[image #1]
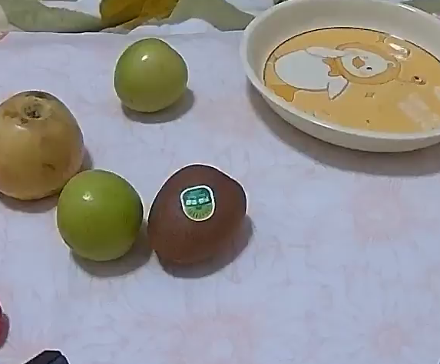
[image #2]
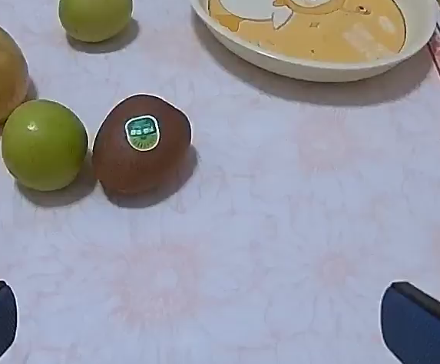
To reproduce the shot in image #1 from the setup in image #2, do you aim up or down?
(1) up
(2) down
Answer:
1
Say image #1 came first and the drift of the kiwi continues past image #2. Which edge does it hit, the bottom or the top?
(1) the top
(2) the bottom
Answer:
1
